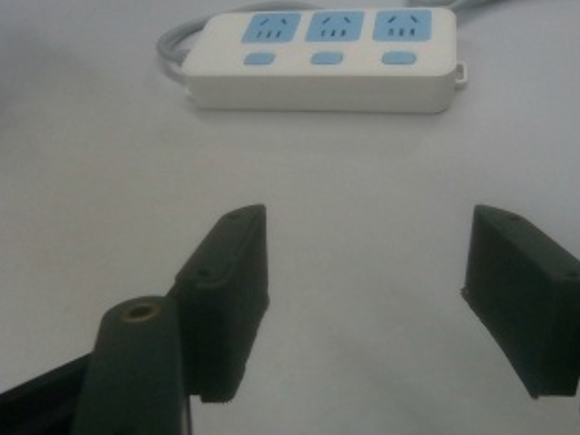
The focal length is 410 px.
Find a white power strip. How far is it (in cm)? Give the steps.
Pixel: (364, 59)
Endpoints: (185, 59), (455, 59)
Span in pixels = 455 - 185 = 270 px
Physical span ~ 16.5 cm
Distance from the camera = focal length * physical span / span in pixels = 410 * 16.5 / 270 = 25.1 cm
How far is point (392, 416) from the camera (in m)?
0.156
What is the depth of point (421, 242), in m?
0.199
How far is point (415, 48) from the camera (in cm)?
23.9
